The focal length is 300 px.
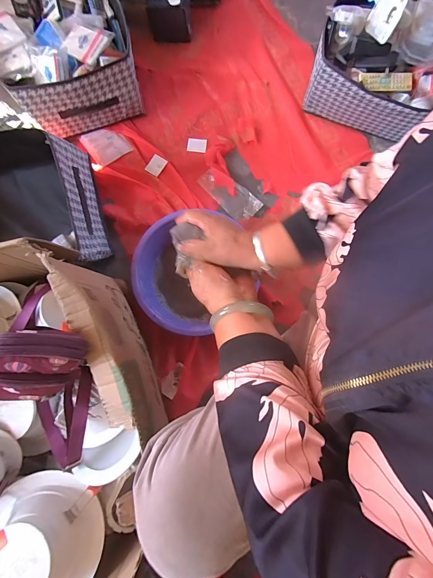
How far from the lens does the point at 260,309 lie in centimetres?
35.2

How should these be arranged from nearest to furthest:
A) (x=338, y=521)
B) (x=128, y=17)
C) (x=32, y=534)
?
(x=338, y=521)
(x=32, y=534)
(x=128, y=17)

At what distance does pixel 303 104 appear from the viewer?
0.845 m

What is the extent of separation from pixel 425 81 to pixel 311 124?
304 millimetres

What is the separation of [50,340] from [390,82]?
0.916m

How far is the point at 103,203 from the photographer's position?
0.830 m

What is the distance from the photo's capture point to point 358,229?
0.261 m

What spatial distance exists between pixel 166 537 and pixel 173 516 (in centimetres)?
1.8

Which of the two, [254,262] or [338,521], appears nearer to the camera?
[338,521]

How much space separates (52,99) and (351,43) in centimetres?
75.5

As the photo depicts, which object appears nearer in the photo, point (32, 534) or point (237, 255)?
point (237, 255)

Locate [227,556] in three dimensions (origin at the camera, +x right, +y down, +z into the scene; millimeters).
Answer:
(12, 235, 300)

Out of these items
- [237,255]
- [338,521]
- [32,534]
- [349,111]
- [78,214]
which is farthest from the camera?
[349,111]

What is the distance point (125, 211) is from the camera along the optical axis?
2.687 ft

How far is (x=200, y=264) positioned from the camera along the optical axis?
0.390m

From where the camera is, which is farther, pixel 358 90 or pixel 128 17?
pixel 128 17

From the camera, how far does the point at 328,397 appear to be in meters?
0.215

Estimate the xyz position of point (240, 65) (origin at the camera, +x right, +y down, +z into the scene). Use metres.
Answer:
(0.079, -0.727, 0.895)

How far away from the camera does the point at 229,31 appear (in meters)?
0.917

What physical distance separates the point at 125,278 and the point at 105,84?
0.500m

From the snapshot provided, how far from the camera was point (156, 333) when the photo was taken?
0.770m

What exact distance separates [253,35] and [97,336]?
3.492ft

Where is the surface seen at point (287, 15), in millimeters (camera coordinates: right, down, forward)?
(249, -963, 945)
